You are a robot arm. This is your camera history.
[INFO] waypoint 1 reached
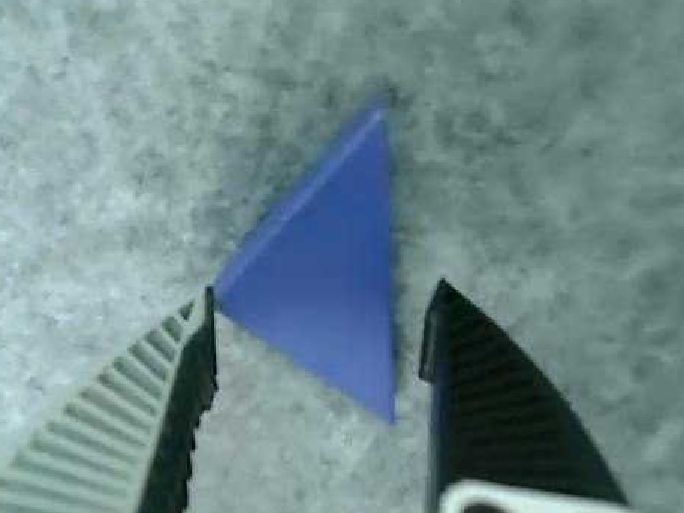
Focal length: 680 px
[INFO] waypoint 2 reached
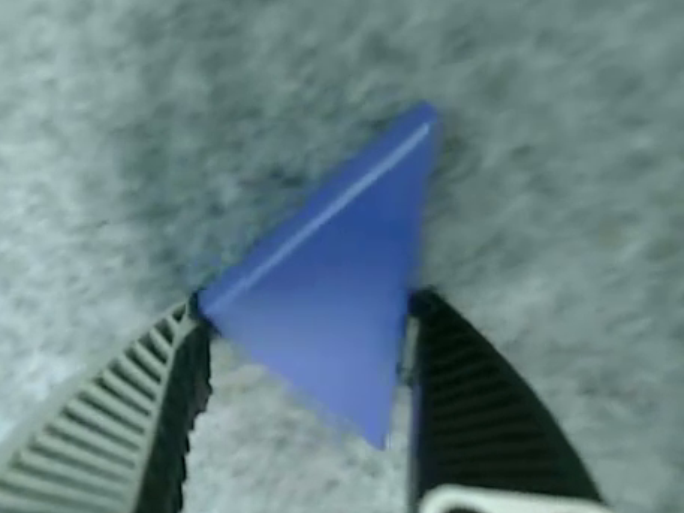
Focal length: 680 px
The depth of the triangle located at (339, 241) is 10.3 centimeters.
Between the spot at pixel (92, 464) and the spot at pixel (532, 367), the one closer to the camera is the spot at pixel (92, 464).
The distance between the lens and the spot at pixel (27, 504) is 7.7 centimeters.
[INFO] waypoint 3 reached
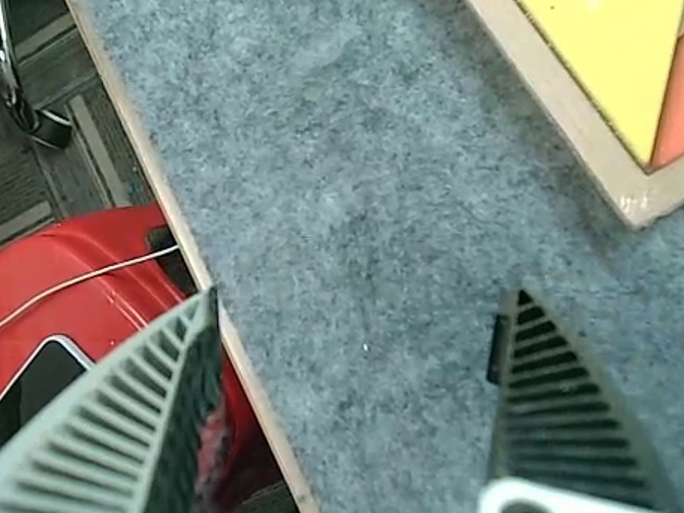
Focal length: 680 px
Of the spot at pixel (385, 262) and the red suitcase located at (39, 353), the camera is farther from the red suitcase located at (39, 353).
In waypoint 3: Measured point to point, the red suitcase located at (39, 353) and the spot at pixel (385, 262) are 36.4 centimeters apart.
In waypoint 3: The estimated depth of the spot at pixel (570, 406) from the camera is 9.8 centimeters.
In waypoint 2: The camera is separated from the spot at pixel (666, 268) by 12.6 centimeters.
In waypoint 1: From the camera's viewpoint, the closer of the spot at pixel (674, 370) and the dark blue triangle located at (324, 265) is the dark blue triangle located at (324, 265).
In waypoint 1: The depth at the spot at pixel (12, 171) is 11.5 centimeters.
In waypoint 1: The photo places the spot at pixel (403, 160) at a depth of 12.4 centimeters.
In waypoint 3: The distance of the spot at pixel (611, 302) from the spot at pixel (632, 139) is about 4.1 centimeters.
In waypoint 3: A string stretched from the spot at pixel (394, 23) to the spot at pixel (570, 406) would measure 12.2 centimeters.
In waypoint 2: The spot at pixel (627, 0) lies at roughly 9.9 centimeters from the camera.
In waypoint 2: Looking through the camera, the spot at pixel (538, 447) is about 9.1 centimeters away.
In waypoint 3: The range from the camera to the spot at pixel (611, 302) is 18.2 centimeters.
